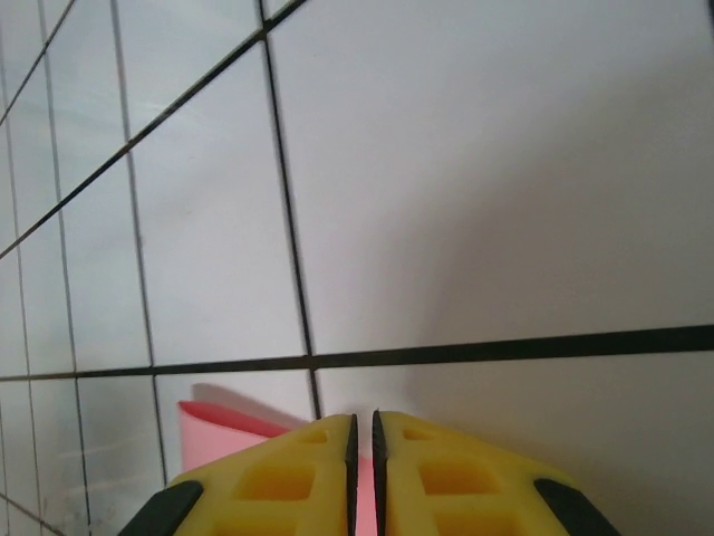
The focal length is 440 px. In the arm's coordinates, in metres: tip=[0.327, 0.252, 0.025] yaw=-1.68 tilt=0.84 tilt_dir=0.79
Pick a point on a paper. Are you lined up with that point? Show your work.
Paper: pixel (218, 436)
Where the gripper would land if it went straight down: (406, 419)
Error right in the image ≈ -0.073 m
Error up in the image ≈ -0.018 m
Image right, in the arm's axes = (cos(yaw), sin(yaw)) = (cos(-1.68), sin(-1.68)) = (-0.109, -0.994)
Image up, in the arm's axes = (-sin(yaw), cos(yaw)) = (0.994, -0.109)
Move = error right × image right + error up × image up = -0.073 × (-0.109, -0.994) + (-0.018) × (0.994, -0.109) = (-0.010, 0.075) m
Goal = tip + move = (0.327, 0.252) + (-0.010, 0.075) = (0.317, 0.327) m
Distance to move = √((-0.010)² + 0.075²) = 0.076 m
Lined up (within 0.02 m)? 0.076 ≥ 0.02, so no
